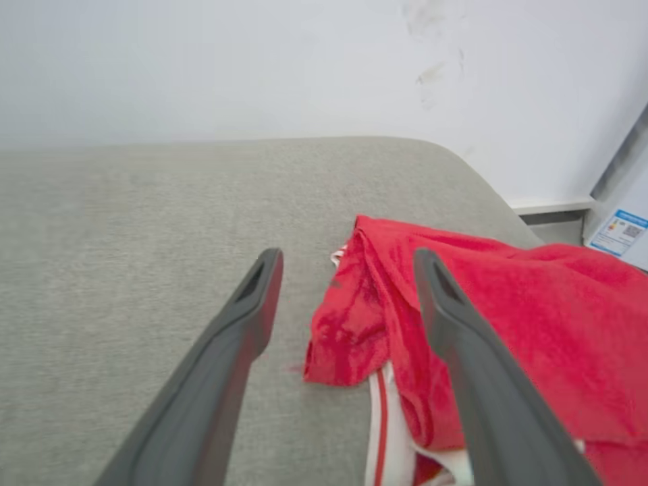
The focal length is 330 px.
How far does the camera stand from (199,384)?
6.5cm

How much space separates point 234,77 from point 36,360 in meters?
0.454

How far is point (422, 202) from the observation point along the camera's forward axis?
289mm

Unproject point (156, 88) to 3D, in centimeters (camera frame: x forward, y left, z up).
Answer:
(48.8, 24.7, 22.8)

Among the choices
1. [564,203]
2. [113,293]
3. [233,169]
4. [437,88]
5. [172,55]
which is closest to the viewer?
[113,293]

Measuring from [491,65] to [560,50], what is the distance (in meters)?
0.135

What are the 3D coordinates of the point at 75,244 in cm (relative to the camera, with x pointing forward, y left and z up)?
(21.9, 16.2, -0.1)

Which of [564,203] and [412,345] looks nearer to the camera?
[412,345]

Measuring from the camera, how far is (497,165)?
0.704 meters

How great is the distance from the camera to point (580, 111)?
25.22 inches

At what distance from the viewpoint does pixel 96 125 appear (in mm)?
508

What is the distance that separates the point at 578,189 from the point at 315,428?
0.961m

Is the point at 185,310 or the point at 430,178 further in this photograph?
the point at 430,178

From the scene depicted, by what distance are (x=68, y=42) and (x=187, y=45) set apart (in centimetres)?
15.0

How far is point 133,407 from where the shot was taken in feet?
0.503

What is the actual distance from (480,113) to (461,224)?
0.450 meters

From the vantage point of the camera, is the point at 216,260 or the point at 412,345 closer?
the point at 412,345

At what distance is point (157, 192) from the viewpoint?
0.267 meters

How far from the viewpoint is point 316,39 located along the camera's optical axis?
1.569 ft

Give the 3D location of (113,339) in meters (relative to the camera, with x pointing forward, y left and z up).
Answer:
(0.175, 0.110, -0.050)

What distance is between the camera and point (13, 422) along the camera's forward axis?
14.5 centimetres

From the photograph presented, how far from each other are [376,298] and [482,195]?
0.644ft

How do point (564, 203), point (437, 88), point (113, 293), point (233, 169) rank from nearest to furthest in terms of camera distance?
point (113, 293) < point (233, 169) < point (437, 88) < point (564, 203)
